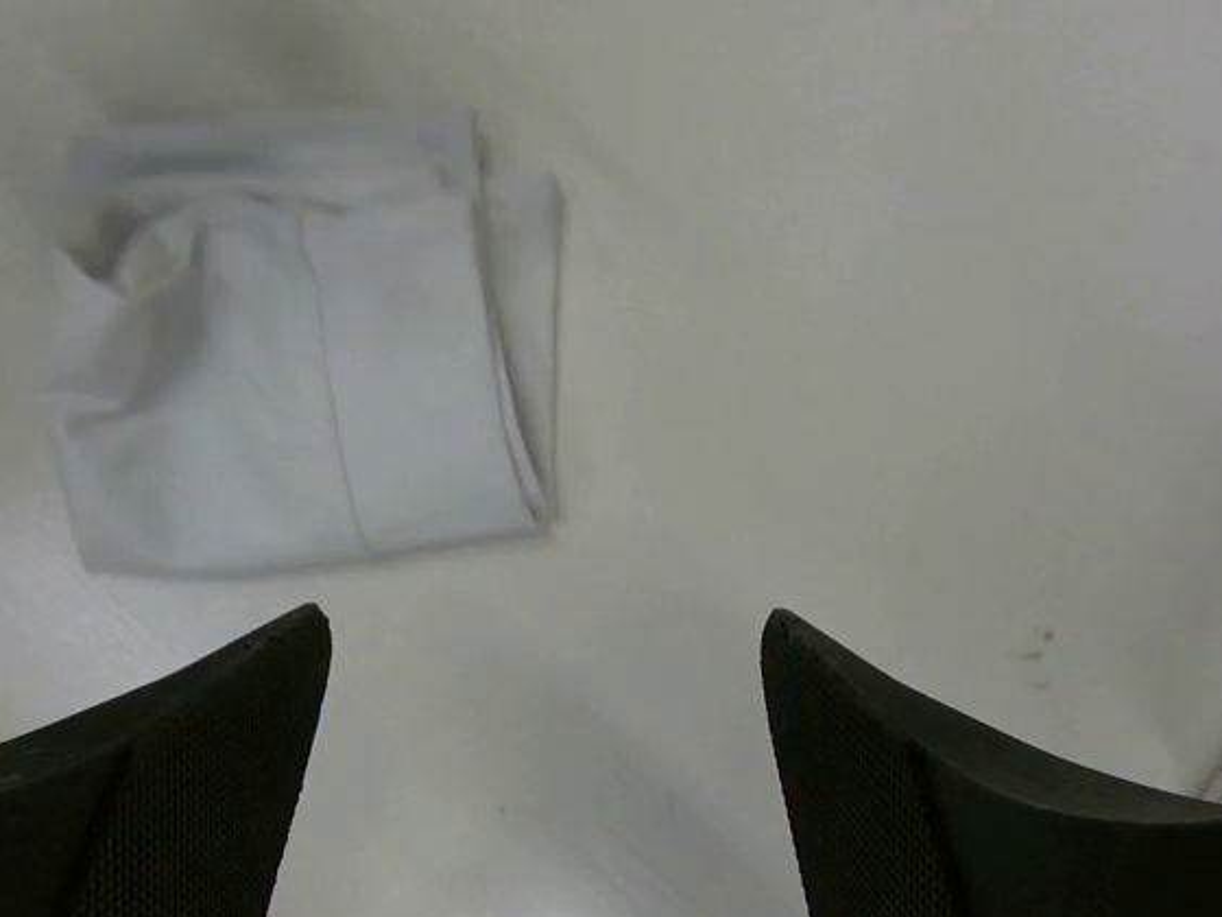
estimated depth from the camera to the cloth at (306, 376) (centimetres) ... 33.2
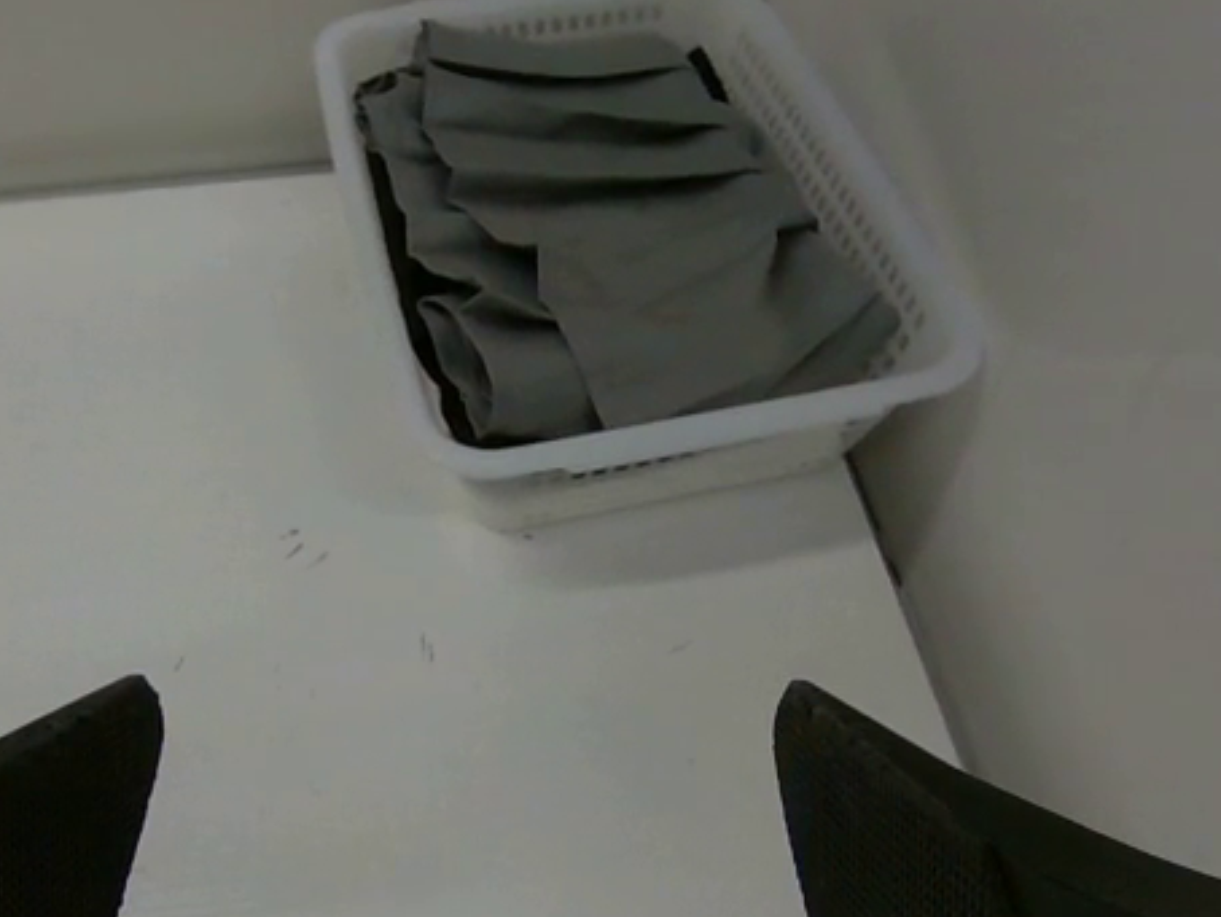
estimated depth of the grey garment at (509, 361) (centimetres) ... 42.7
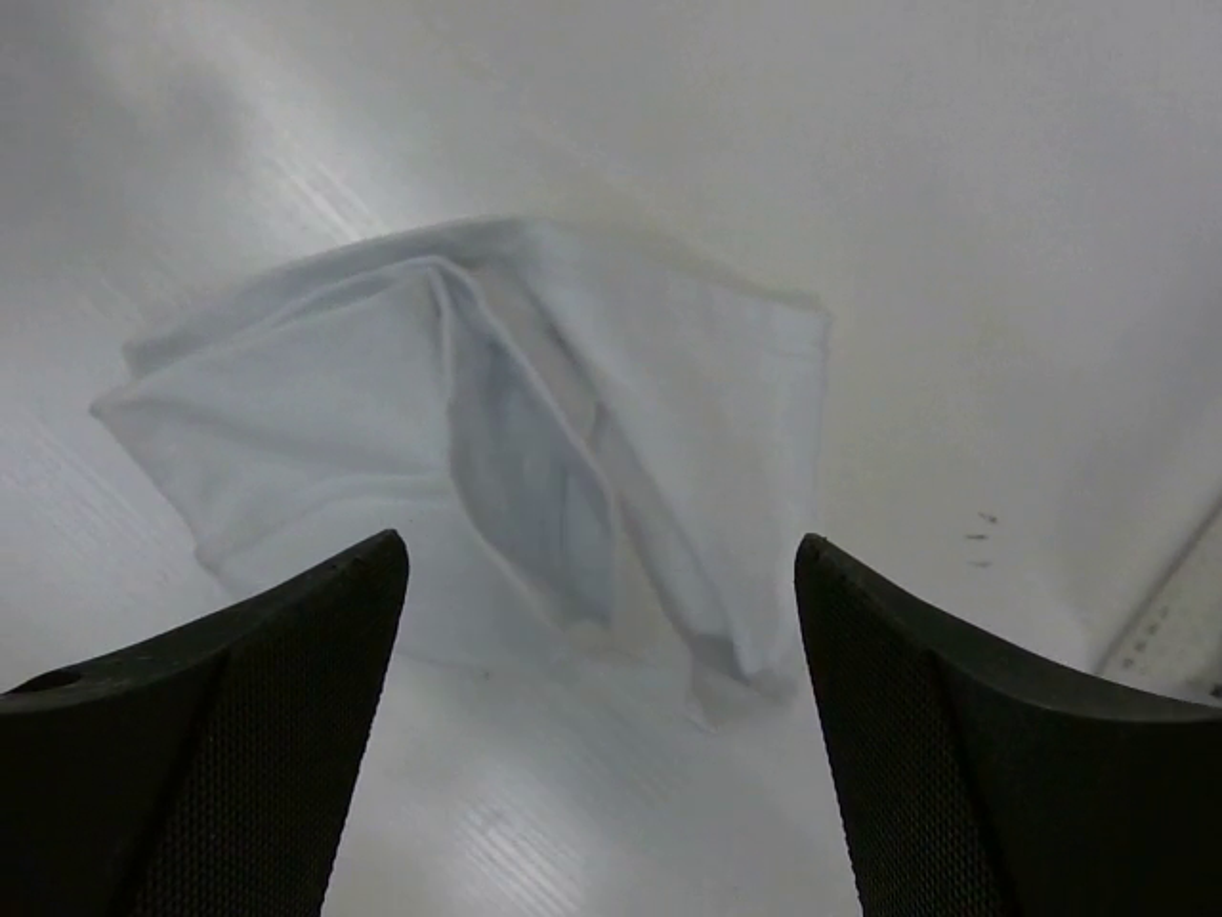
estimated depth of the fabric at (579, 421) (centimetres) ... 31.8
